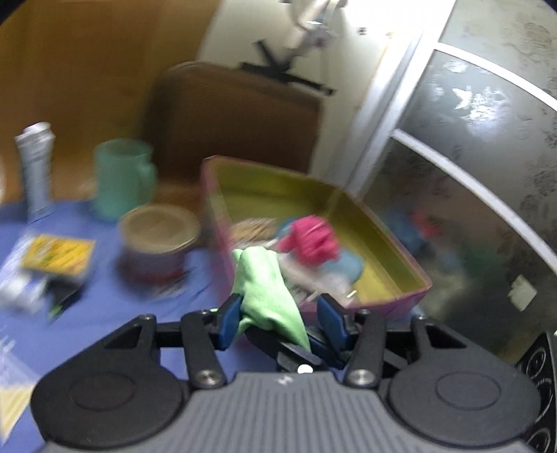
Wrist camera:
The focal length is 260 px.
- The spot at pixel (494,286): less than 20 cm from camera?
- no
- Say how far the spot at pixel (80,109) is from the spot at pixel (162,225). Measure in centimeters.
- roughly 27.0 cm
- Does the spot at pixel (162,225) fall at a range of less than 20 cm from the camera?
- no
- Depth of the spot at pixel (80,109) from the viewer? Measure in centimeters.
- 27.6 cm from the camera.
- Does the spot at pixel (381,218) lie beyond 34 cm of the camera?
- yes
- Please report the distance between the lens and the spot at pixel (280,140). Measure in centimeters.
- It's about 50.2 cm away.
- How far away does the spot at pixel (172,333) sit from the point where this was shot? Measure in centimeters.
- It's 8.7 cm away.
